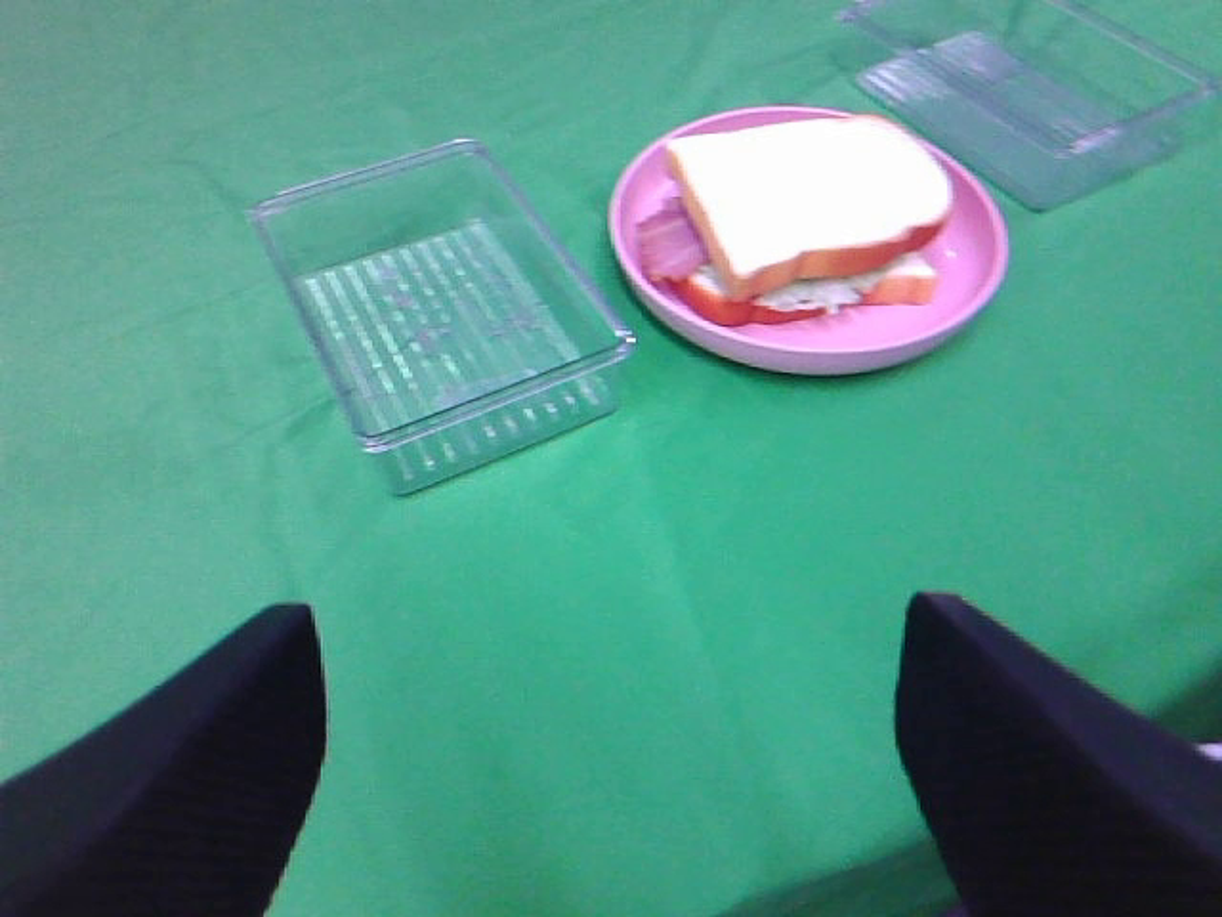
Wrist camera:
Query: Does the bread slice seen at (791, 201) come in narrower than 30 centimeters?
(A) Yes
(B) No
Result: (A) Yes
Query: Image-space vertical direction of the plate seen at (863, 339) relative to the bread slice: up or down?
(A) up
(B) down
Result: (B) down
